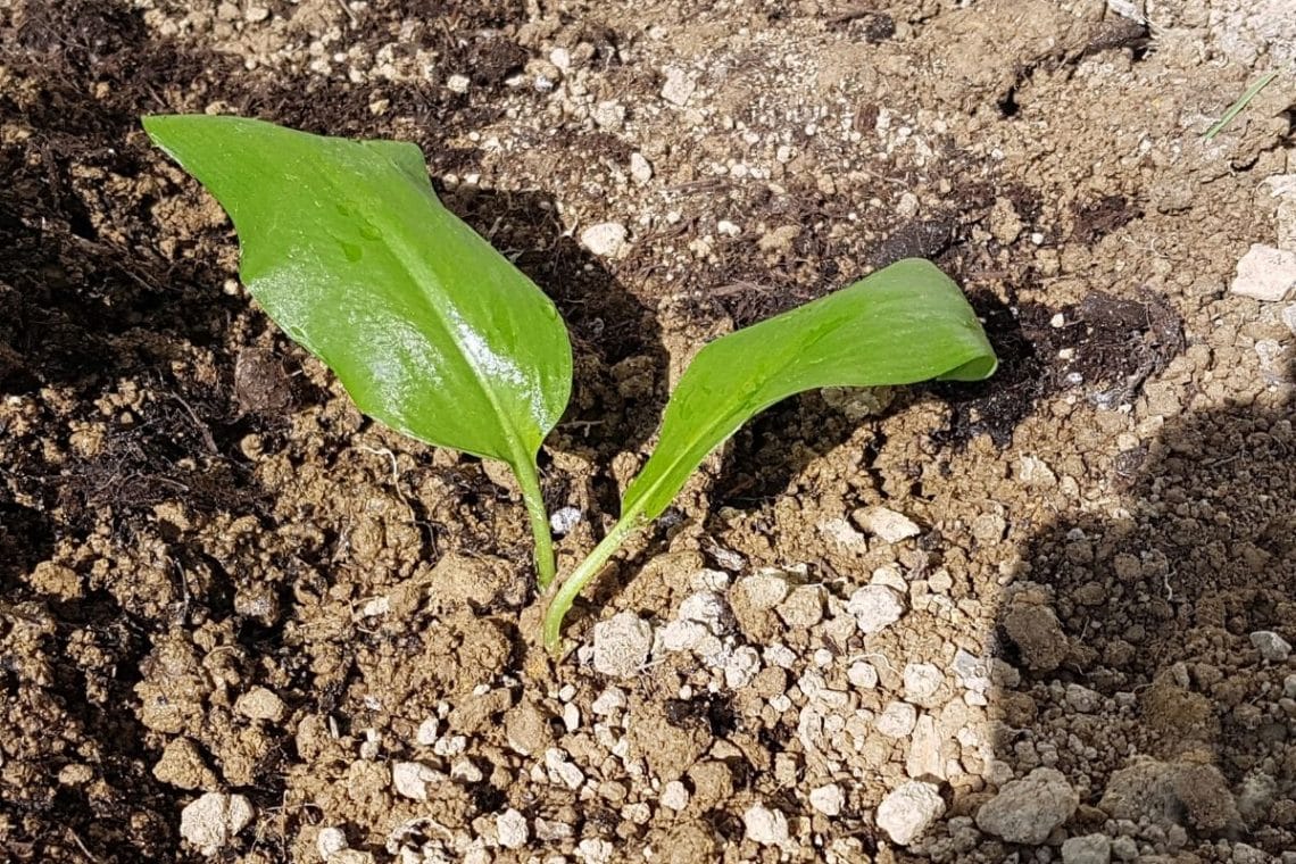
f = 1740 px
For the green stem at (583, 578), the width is 0.4 centimeters.
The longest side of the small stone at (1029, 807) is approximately 2.0 centimeters.
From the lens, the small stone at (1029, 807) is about 34.7 centimeters away.
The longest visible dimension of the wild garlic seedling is 19.3 centimeters.
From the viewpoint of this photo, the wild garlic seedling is 39.0 centimeters away.
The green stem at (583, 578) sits 37.8 centimeters from the camera.
